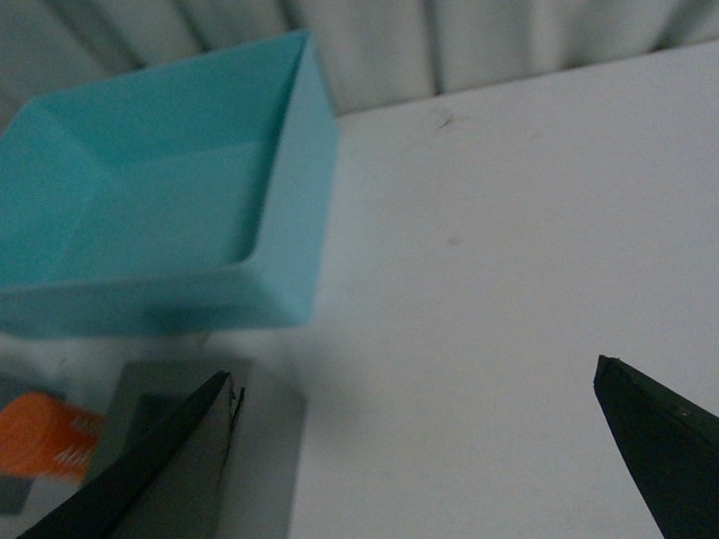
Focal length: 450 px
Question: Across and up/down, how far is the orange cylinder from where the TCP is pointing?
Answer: 19.5 cm to the left, 14.8 cm down

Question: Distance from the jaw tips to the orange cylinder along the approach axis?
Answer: Approximately 10.4 cm

